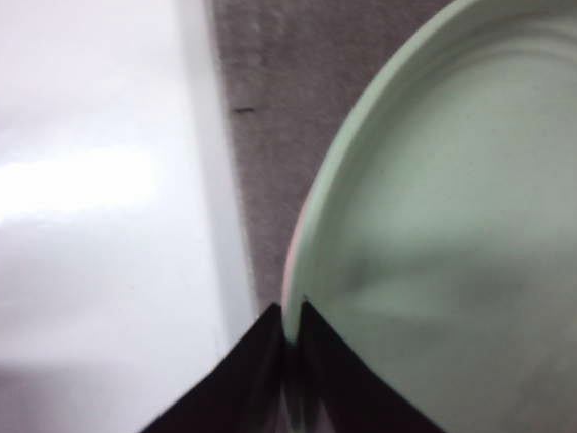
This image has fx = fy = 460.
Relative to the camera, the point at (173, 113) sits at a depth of 8 inches.
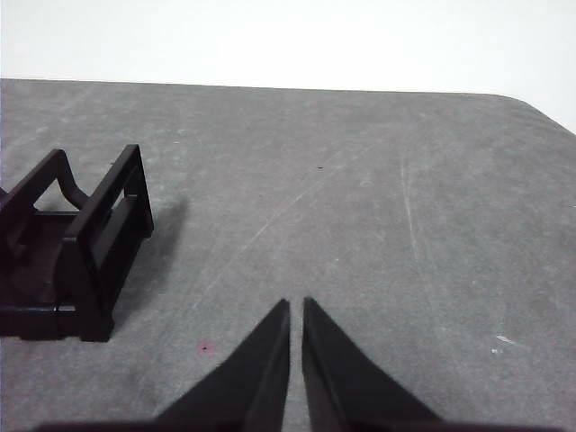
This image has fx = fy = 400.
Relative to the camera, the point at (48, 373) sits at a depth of 9 inches.
